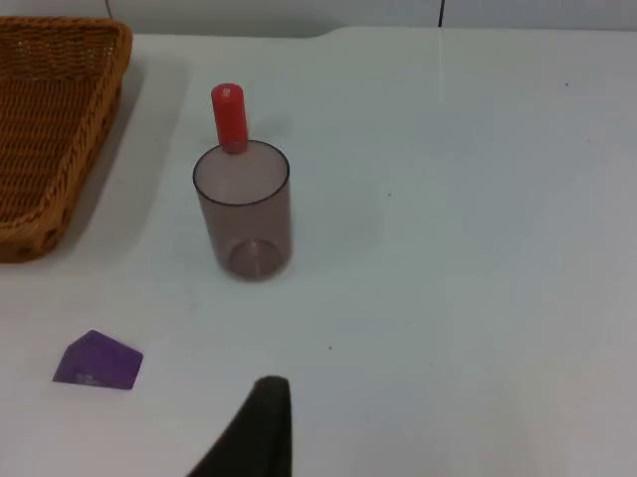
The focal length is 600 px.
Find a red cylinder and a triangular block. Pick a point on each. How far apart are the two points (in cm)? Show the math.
Red cylinder: at (230, 117), depth ≈ 55.8 cm
Triangular block: at (98, 361), depth ≈ 44.0 cm
Offset across the image ≈ 21.8 cm
Depth offset = 55.8 - 44.0 = 11.8 cm
Straight-line distance = √(offset across the image² + depth offset²) = √(21.8² + 11.8²) = 24.8 cm
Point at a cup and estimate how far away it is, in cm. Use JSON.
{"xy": [242, 210], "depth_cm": 41.7}
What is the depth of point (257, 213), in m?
0.423
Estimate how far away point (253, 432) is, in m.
0.093
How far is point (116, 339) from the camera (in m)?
0.455
